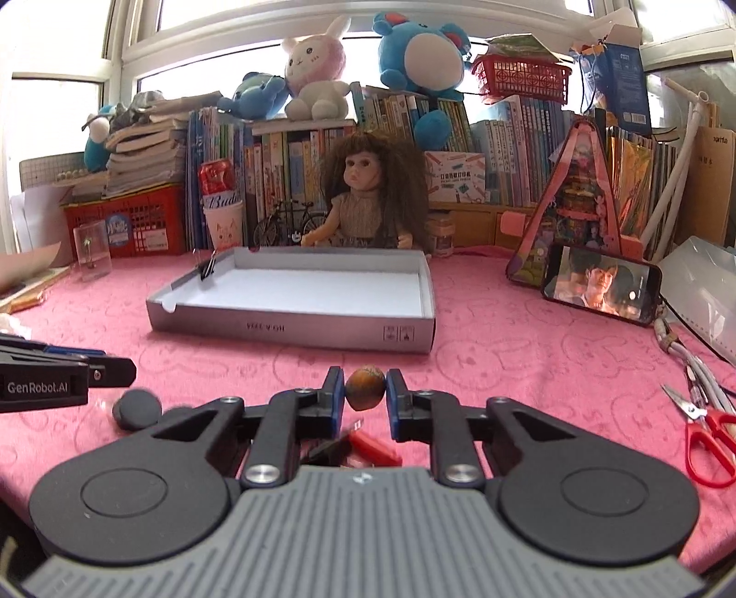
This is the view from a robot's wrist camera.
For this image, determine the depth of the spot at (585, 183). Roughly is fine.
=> 38 cm
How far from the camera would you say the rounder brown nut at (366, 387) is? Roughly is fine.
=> 12 cm
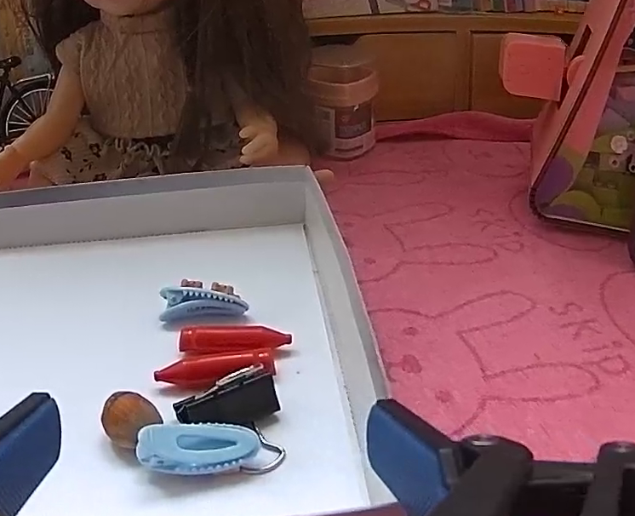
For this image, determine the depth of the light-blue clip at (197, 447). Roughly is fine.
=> 20 cm
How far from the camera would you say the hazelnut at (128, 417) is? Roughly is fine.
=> 20 cm
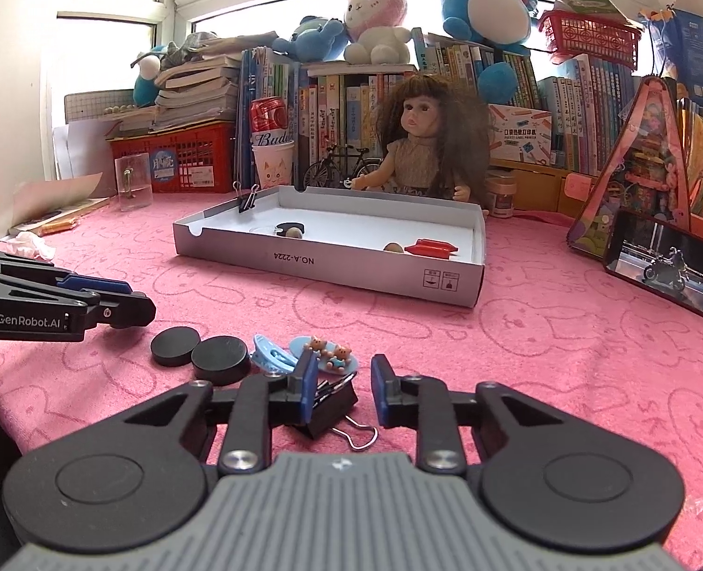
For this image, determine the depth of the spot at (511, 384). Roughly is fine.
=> 18 cm
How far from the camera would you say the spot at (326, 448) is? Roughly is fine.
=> 14 cm
